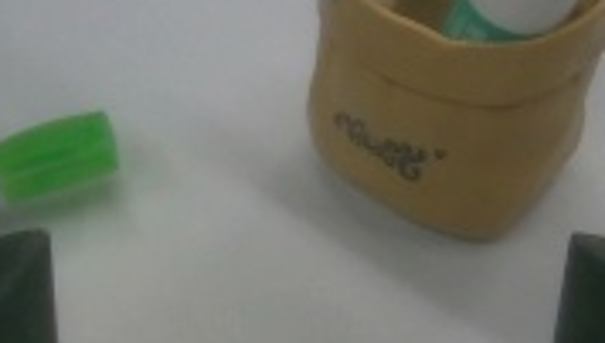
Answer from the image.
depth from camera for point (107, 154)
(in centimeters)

24.7 centimeters

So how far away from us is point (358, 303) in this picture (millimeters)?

224 millimeters

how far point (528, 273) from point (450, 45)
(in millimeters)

82 millimeters

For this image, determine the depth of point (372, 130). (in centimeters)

21.8 centimeters

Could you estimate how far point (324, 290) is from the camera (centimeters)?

22.8 centimeters

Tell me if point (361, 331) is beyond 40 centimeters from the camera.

no

